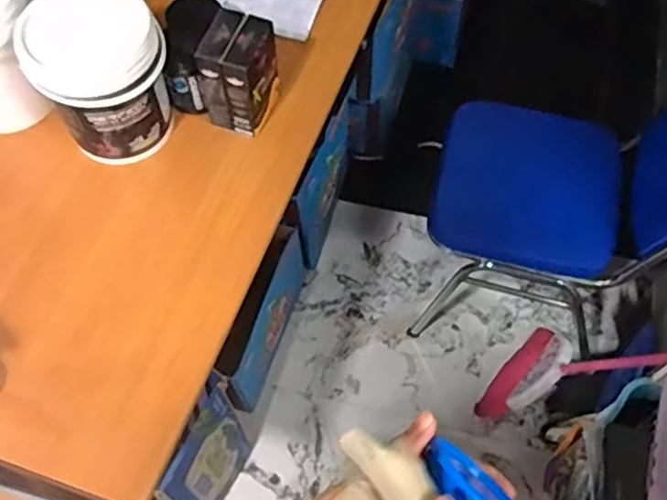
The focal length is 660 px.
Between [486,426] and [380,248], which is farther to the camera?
[380,248]

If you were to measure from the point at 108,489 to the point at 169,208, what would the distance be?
1.496 ft

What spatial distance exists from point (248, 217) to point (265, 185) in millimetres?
67

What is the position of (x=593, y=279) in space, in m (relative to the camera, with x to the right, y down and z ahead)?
(0.577, 0.072, 1.456)

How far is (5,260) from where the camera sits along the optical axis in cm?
107.6

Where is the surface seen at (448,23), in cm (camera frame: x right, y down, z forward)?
(42.8, -81.8, 253.9)

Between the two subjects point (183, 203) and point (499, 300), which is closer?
point (183, 203)

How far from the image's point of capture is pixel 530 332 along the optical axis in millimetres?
1899

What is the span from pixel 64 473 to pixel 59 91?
555 mm

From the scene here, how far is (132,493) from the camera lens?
86.4 centimetres

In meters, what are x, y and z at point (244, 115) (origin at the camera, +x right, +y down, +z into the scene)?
(-0.149, -0.220, 1.150)

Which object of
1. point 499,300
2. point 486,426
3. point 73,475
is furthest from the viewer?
point 499,300

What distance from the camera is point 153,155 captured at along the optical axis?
1.173 m

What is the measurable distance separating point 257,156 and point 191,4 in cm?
30.8

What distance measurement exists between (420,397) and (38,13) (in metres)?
1.267

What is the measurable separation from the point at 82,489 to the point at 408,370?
1.103 m

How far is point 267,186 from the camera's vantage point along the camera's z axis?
111.3cm

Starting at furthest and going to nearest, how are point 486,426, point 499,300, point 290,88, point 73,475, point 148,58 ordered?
point 499,300 > point 486,426 > point 290,88 > point 148,58 > point 73,475

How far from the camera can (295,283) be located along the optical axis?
6.045 feet

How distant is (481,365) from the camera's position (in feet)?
6.026

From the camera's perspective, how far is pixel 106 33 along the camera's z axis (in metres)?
1.026

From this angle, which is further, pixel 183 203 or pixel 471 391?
pixel 471 391

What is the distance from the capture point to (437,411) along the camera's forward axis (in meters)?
1.777
